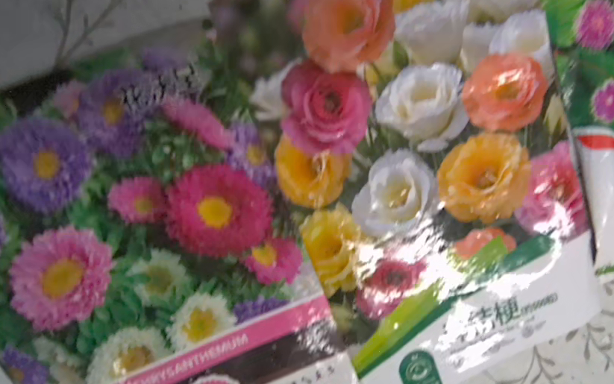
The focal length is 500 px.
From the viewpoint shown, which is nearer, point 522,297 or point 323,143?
point 323,143

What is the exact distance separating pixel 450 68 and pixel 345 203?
0.063 m

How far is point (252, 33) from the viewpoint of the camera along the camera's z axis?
18.0cm

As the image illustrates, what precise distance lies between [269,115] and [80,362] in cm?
11.1

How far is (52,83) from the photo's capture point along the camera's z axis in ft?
0.601

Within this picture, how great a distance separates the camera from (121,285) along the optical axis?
203 millimetres

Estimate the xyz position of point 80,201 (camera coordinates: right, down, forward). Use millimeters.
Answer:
(-75, 3, 195)

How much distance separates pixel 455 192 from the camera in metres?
0.197

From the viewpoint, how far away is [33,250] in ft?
0.650

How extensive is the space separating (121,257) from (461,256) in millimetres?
130

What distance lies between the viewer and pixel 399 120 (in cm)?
19.0

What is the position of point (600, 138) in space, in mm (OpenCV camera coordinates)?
(123, -21, 190)

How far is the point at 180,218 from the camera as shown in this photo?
19.7 centimetres

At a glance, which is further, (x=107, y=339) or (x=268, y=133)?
(x=107, y=339)

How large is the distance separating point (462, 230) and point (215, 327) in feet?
0.342

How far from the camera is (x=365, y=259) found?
20.3 cm

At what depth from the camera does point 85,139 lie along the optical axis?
0.618 feet

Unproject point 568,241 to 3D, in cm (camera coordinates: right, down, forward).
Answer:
(11.6, 2.1, 20.4)

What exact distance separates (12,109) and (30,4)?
3.2 cm

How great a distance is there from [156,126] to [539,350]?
0.610 feet
